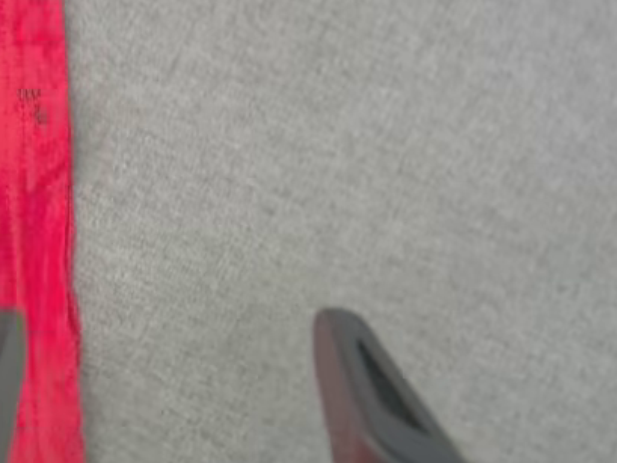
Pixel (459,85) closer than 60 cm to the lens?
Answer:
Yes
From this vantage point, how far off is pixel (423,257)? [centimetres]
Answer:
About 23.7 cm.
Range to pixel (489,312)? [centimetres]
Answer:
24.1 cm, roughly.
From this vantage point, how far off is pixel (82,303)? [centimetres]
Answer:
Roughly 21.1 cm.
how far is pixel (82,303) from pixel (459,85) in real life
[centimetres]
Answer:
They're about 13.5 cm apart.
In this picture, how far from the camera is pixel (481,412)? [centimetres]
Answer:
Around 23.7 cm.
